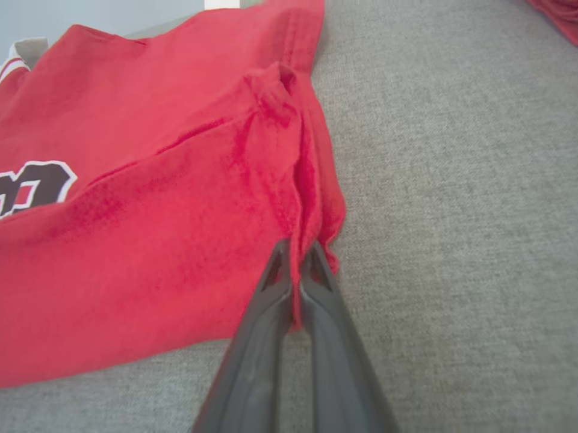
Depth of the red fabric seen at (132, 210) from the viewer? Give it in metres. Depth: 0.132 m.
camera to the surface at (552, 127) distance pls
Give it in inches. Around 4.3 in.
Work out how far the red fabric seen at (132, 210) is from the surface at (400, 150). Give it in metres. About 0.117 m apart.
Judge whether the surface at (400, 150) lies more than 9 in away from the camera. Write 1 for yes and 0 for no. 0
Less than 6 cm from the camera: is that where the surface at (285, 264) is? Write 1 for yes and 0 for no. 0
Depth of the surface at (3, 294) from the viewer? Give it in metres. It's about 0.128 m away.
